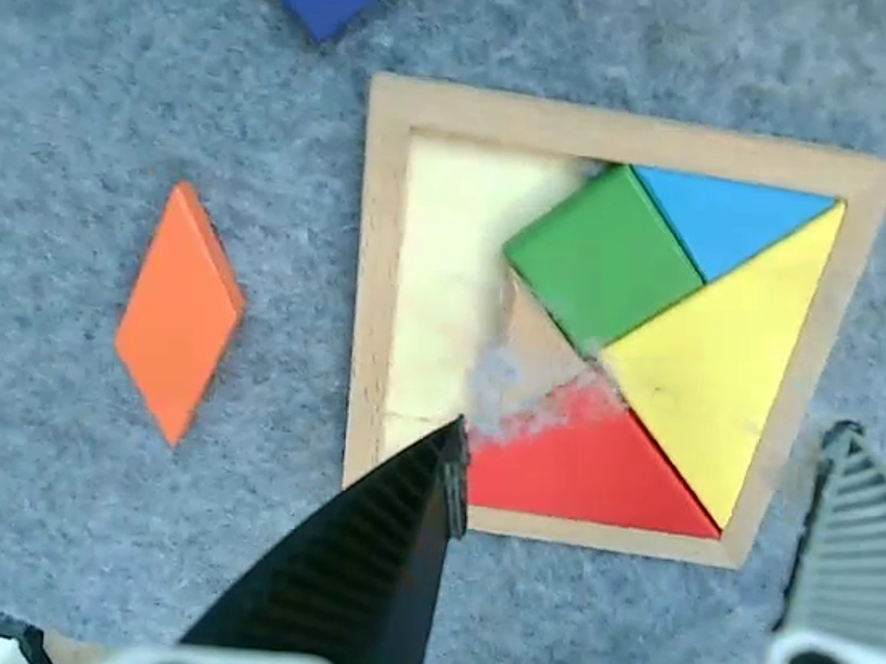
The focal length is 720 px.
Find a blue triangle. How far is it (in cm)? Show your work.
Location: (727, 222)
Edge pixels: (719, 276), (735, 182)
Apparent size = sqrt((735 - 719)**2 + (276 - 182)**2) = 95 px
Actual size ~ 2.2 cm
Distance from the camera = focal length * actual size / apparent size = 720 * 2.2 / 95 = 16.7 cm
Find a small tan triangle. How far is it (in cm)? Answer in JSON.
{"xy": [529, 359], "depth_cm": 18.8}
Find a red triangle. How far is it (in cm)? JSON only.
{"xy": [581, 460], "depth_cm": 19.6}
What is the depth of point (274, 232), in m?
0.181
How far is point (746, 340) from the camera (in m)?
0.180
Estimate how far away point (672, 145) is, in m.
0.162
